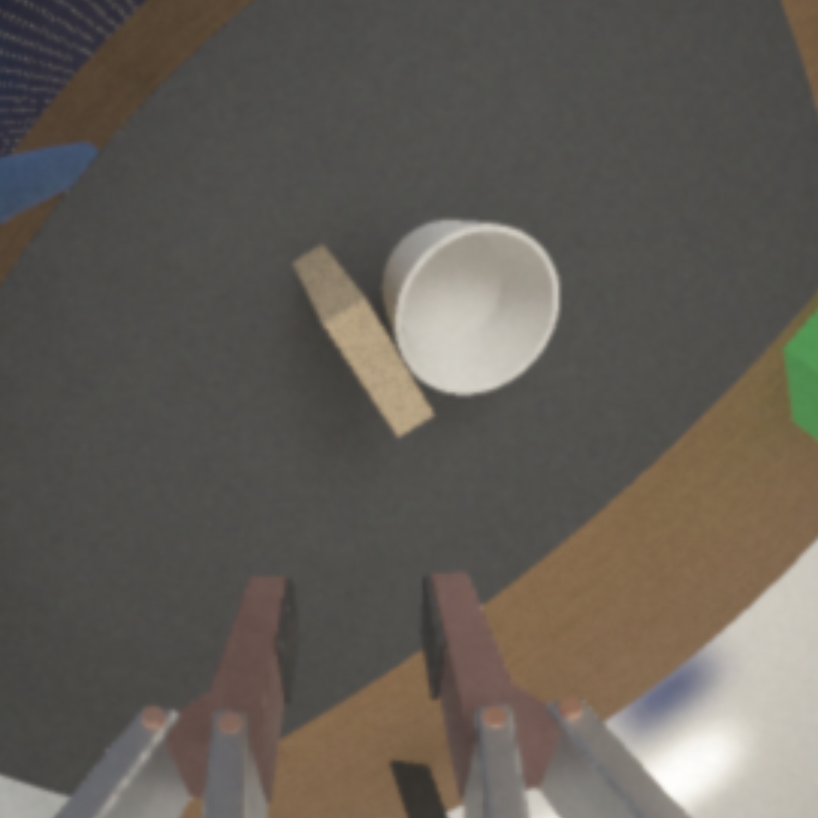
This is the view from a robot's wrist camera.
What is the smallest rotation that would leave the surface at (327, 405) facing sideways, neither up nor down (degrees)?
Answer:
90°
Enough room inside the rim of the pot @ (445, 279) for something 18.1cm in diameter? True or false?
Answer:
false
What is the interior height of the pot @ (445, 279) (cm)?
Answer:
6.9cm
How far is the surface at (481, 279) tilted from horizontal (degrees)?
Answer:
0°
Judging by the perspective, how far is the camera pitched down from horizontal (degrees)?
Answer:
54°
